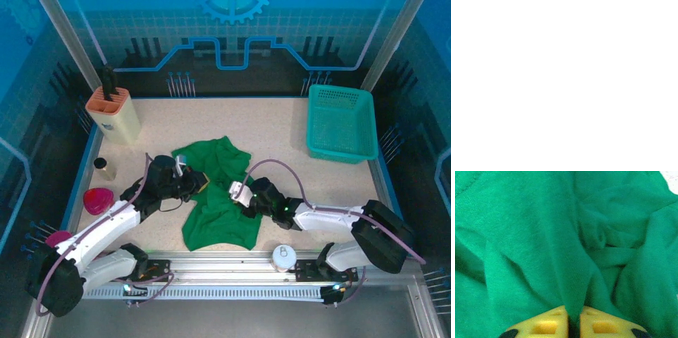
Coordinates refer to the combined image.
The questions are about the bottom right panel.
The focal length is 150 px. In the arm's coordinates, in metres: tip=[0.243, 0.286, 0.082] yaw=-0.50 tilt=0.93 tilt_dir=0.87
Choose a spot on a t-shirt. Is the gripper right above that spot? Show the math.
T-shirt: pixel (544, 220)
Where the gripper would land: (560, 317)
Offset right in the picture ≈ -0.023 m
Offset up in the picture ≈ 0.055 m
Picture right, in the arm's axes = (cos(yaw), sin(yaw)) = (cos(-0.50), sin(-0.50)) = (0.878, -0.479)
Picture up, in the arm's axes = (-sin(yaw), cos(yaw)) = (0.479, 0.878)
Move = offset right × picture right + offset up × picture up = -0.023 × (0.878, -0.479) + 0.055 × (0.479, 0.878) = (0.006, 0.059) m
Goal = tip + move = (0.243, 0.286) + (0.006, 0.059) = (0.249, 0.345) m
Length of the move = √(0.006² + 0.059²) = 0.059 m
Lined up (within 0.02 m)? 0.059 ≥ 0.02, so no
